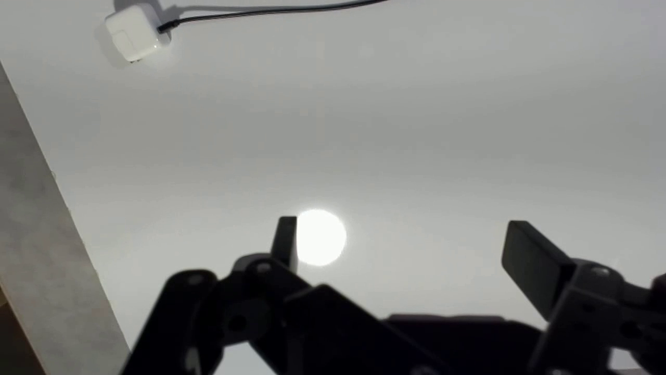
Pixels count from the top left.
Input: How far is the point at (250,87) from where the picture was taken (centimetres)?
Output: Approximately 41.6 cm.
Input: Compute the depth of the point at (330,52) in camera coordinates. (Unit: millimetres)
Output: 398 mm.
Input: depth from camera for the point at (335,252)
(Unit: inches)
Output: Approximately 19.9 in.
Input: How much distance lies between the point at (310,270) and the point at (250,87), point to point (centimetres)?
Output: It's about 25.2 cm.
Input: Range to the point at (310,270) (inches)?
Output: Its depth is about 20.5 in.
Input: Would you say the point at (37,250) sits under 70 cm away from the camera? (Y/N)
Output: N
